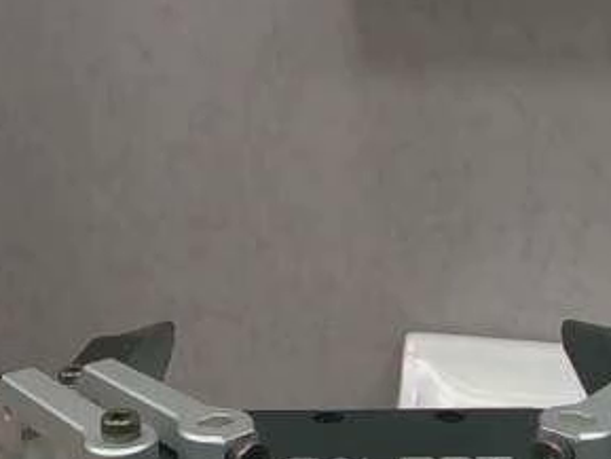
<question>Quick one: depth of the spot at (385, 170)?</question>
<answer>Approx. 75.1 centimeters</answer>
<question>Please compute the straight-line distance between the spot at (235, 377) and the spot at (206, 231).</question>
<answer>Approx. 14.8 centimeters</answer>
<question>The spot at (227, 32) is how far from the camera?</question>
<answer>Approx. 75.1 centimeters</answer>
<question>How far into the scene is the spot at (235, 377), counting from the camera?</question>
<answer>Approx. 83.3 centimeters</answer>
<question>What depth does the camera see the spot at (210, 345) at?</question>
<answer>Approx. 83.1 centimeters</answer>
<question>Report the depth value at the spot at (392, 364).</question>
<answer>Approx. 79.6 centimeters</answer>
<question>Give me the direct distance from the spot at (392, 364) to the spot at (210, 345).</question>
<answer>Approx. 17.8 centimeters</answer>
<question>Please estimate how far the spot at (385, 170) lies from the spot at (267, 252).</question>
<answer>Approx. 13.9 centimeters</answer>
